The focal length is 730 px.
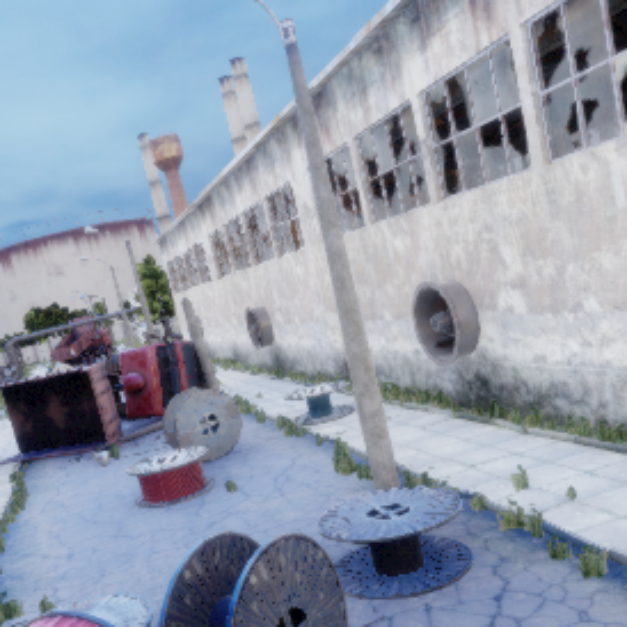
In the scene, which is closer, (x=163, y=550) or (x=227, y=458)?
(x=163, y=550)

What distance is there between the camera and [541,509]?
39.2 ft

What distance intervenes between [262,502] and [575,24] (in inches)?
498

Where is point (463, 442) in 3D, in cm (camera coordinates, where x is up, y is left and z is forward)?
(-302, -325, 1688)

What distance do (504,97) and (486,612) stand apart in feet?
105

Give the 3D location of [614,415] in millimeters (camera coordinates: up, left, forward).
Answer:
(-2106, -5687, 15061)

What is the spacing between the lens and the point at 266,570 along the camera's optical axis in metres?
6.79

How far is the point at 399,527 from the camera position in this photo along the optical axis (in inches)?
394

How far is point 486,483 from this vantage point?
13758 mm

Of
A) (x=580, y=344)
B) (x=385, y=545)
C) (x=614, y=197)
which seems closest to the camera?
(x=385, y=545)

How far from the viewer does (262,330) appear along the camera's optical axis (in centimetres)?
3556

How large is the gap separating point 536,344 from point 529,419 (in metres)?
1.69

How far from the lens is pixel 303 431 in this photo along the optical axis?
20852mm

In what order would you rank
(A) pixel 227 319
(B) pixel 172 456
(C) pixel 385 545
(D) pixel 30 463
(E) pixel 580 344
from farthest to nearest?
(A) pixel 227 319
(D) pixel 30 463
(B) pixel 172 456
(E) pixel 580 344
(C) pixel 385 545

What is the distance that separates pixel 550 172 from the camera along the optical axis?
15426 millimetres

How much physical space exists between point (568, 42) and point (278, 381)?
71.5ft

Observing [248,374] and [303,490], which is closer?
[303,490]

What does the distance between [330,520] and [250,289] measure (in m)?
27.6

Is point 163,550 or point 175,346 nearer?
point 163,550

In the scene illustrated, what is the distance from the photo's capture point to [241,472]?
18.3 meters

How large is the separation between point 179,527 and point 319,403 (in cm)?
882

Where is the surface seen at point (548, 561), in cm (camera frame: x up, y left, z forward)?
(-341, -310, 1008)

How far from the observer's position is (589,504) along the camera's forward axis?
11.8m
